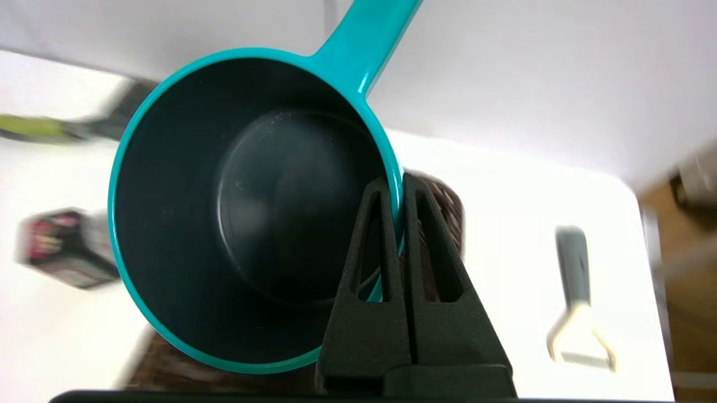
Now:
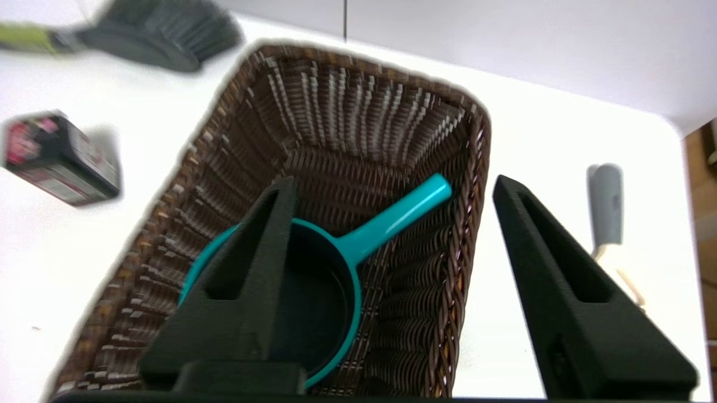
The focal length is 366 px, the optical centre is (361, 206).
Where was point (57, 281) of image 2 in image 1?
[63, 365]
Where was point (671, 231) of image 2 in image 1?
[635, 287]
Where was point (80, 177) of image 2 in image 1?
[92, 265]
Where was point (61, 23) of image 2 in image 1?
[73, 115]
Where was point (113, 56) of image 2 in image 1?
[119, 141]
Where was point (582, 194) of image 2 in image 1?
[553, 255]
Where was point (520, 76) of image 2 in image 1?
[490, 148]
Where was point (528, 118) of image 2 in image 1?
[500, 186]
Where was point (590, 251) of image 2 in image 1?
[563, 309]
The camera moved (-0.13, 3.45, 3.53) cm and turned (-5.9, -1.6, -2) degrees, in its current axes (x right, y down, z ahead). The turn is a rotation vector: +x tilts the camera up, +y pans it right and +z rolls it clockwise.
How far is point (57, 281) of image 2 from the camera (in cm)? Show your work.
Same point in image 1: (63, 365)
Lens distortion: small
Without the rotation = (63, 365) rotated by (5.9, 1.6, 2) degrees = (85, 310)
Parallax in y = 310 - 281 = 29 px
Pixels from centre = 310 - 206 = 104 px
Depth = (focal length * move down - pixels from centre * move ahead) / parallax = (366 * 3.45 - 104 * 3.53) / 29 = (1262.7 - 367.12) / 29 = 895.58 / 29 = 30.9 cm
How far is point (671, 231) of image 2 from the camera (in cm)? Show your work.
Same point in image 1: (635, 287)
Lens distortion: small
Without the rotation = (635, 287) rotated by (5.9, 1.6, 2) degrees = (644, 259)
Parallax in y = 259 - 231 = 28 px
Pixels from centre = 259 - 206 = 53 px
Depth = (focal length * move down - pixels from centre * move ahead) / parallax = (366 * 3.45 - 53 * 3.53) / 28 = (1262.7 - 187.09) / 28 = 1075.61 / 28 = 38.4 cm
